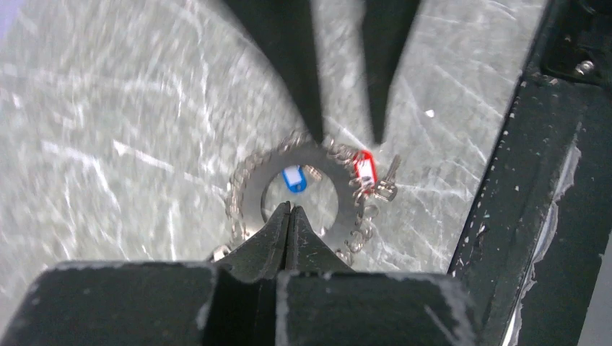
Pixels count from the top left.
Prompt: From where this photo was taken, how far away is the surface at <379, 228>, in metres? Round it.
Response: It's 0.33 metres away.

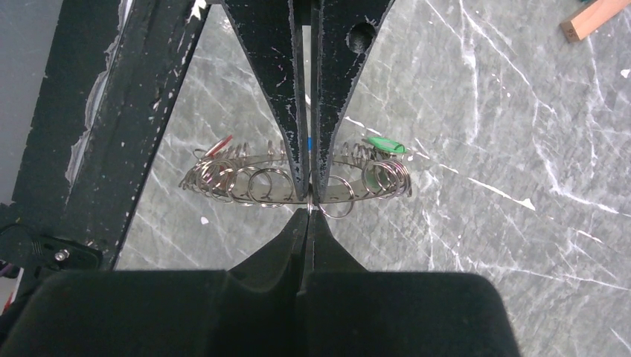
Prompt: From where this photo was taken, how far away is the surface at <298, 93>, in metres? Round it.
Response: It's 0.11 metres away.

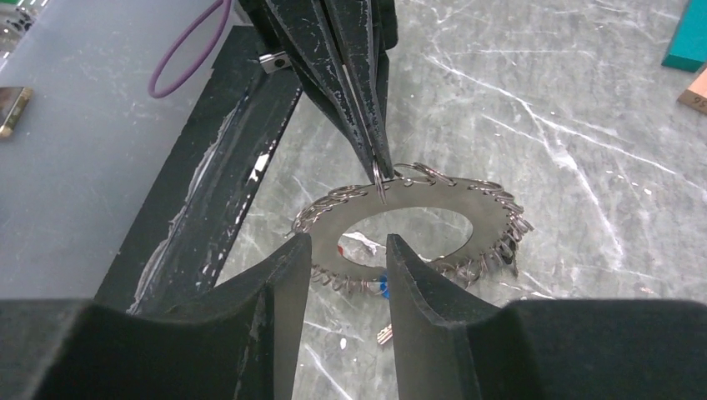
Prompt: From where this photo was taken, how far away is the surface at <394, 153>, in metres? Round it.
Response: It's 0.34 metres away.

